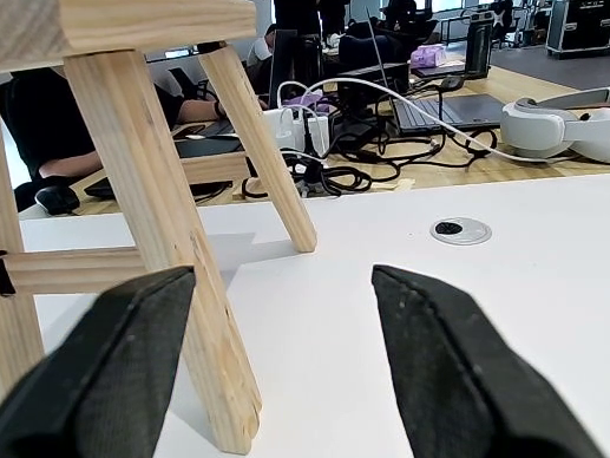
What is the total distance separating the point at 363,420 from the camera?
20.9cm

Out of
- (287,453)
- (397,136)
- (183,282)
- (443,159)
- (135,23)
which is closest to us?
(183,282)

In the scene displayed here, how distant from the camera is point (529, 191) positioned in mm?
457

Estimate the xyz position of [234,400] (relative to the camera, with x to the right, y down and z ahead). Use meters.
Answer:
(-0.039, 0.094, 0.189)

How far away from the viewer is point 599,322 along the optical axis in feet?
0.851

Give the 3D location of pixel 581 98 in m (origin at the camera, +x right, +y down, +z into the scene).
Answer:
(0.458, -0.215, 0.642)

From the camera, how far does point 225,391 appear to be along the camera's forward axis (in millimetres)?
184

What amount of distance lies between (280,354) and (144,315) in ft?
0.682

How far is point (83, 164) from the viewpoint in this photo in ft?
3.139

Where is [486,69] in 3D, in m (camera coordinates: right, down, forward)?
(0.646, -0.568, 1.372)

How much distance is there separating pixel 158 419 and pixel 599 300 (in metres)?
0.325

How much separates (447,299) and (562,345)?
23.5 centimetres

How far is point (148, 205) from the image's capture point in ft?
0.511

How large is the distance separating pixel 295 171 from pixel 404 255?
24.5 cm

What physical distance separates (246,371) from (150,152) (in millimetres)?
133

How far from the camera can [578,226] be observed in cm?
37.5

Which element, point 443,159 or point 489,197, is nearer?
point 489,197

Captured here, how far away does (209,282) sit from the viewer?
18.1cm

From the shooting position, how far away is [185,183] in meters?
0.176

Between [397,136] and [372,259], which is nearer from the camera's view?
[372,259]

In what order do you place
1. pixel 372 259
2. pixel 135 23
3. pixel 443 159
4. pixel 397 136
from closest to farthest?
1. pixel 135 23
2. pixel 372 259
3. pixel 443 159
4. pixel 397 136

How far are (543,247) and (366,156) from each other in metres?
0.375

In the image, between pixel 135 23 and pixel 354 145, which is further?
pixel 354 145
